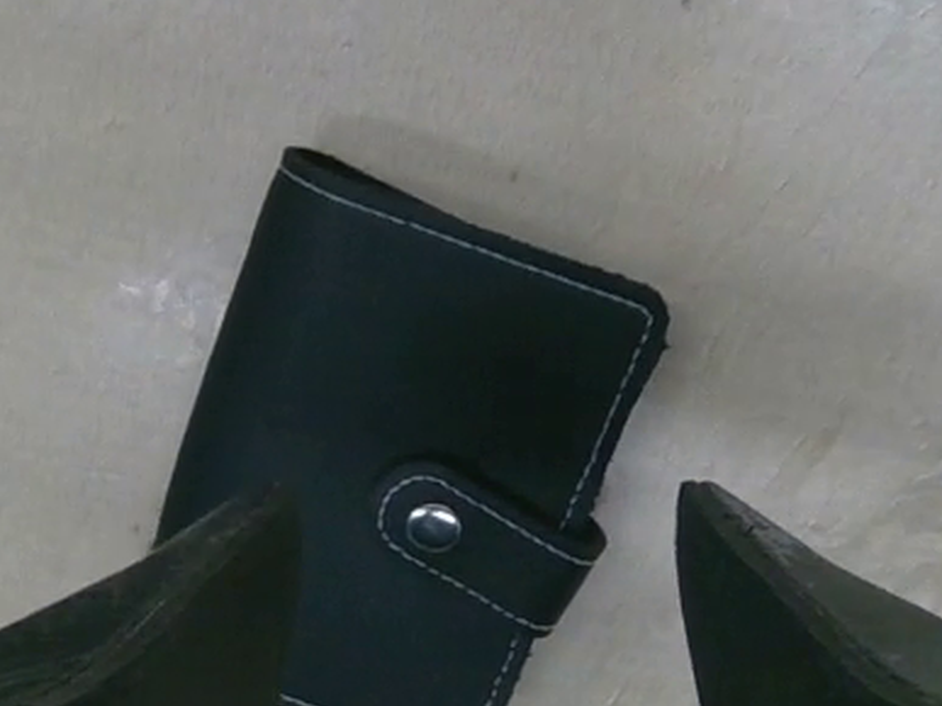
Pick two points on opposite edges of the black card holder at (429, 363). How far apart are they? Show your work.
Real span ~ 7.9 cm
Edges: (199, 394), (601, 536)
Span in pixels = sqrt((601 - 199)**2 + (536 - 394)**2) = 426 px
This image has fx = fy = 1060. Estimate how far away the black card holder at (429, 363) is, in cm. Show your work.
Distance = focal length * real span / span in pixels = 1060 * 7.9 / 426 = 19.7 cm
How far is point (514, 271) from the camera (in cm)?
18.0
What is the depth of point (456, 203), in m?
0.195
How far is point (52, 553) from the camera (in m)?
0.230
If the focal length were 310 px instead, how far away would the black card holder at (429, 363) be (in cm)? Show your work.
Distance = focal length * real span / span in pixels = 310 * 7.9 / 426 = 5.7 cm
